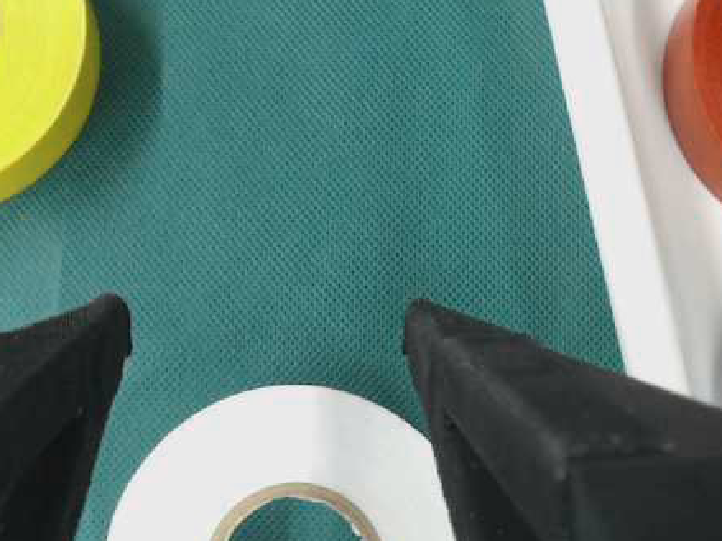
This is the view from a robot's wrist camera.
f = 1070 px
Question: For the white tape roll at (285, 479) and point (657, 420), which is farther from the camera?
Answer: The white tape roll at (285, 479).

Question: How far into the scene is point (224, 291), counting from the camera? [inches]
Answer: 9.3 inches.

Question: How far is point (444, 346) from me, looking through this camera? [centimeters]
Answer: 13.7 centimeters.

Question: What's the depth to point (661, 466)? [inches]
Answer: 3.5 inches.

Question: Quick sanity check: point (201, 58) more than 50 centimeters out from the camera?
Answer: No.

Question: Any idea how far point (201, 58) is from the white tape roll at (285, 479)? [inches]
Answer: 3.9 inches.

